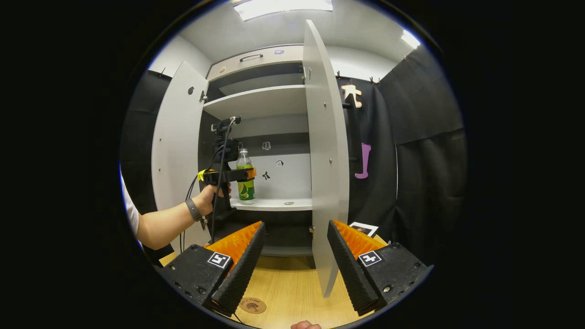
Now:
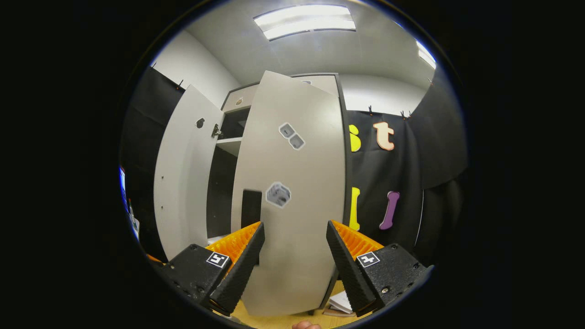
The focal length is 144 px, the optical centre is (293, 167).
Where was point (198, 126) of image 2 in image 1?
[189, 93]
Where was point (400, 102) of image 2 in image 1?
[368, 69]
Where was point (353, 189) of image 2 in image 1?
hidden
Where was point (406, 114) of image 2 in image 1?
[376, 80]
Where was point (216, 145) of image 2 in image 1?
[203, 109]
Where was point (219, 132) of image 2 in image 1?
[205, 97]
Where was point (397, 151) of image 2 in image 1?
[366, 110]
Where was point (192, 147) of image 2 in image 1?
[184, 111]
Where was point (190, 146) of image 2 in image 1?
[182, 110]
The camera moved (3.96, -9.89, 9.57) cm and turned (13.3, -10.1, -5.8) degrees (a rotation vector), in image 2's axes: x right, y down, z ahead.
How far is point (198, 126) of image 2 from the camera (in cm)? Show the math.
Match in image 1: (189, 93)
Lens distortion: too large to triangulate
Estimated depth ≈ 42.6 cm
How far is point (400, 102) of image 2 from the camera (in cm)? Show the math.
Match in image 1: (368, 69)
Lens distortion: too large to triangulate
Estimated depth ≈ 102.4 cm
